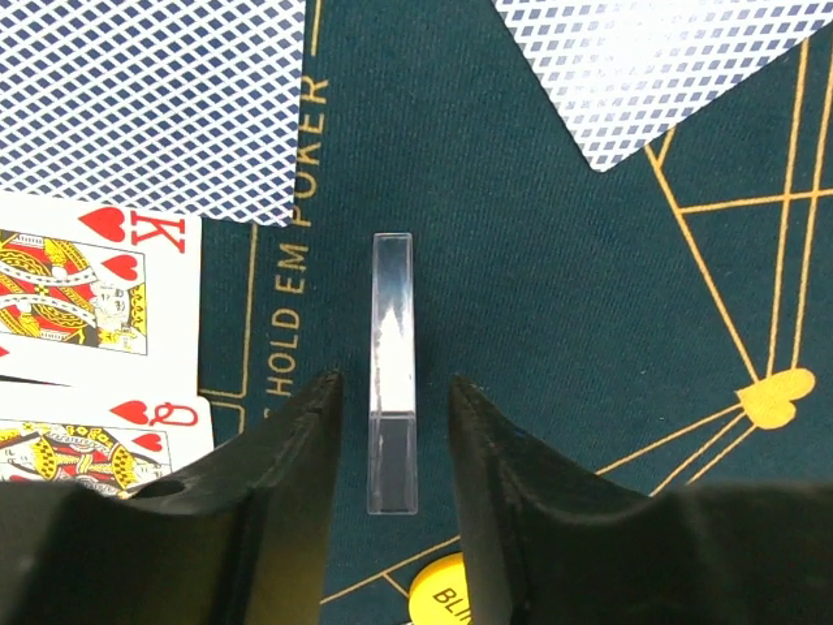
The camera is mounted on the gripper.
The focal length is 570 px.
The z-distance from the camera to the blue-diamond-backed playing card at [121, 103] is 13.3 centimeters.
The lateral shift required before the jaws line up with the blue-diamond-backed playing card at [121, 103] is 6.4 centimeters to the left.
